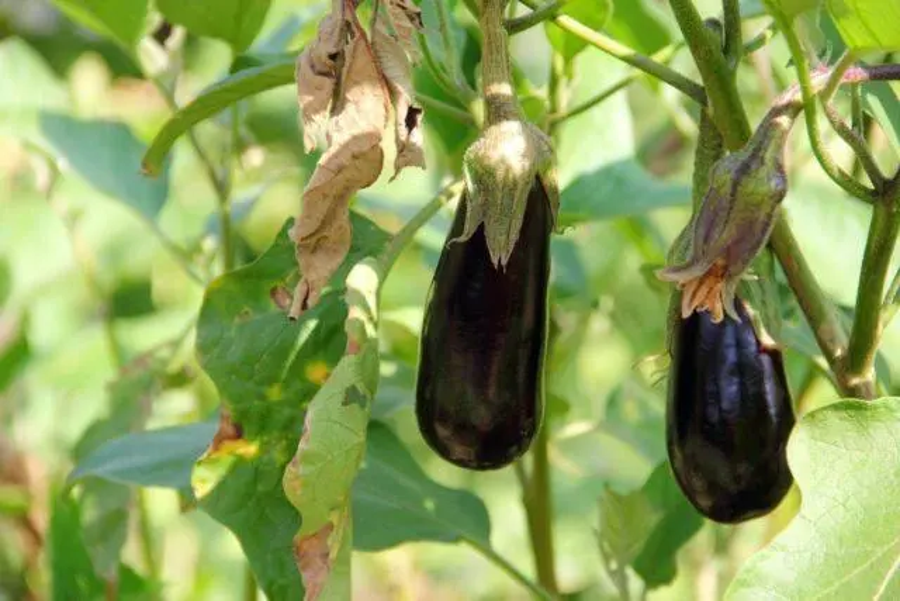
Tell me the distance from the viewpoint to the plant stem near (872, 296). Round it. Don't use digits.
One hundred six centimetres.

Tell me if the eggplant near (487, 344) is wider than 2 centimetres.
Yes.

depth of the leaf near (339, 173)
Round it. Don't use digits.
Ninety-eight centimetres.

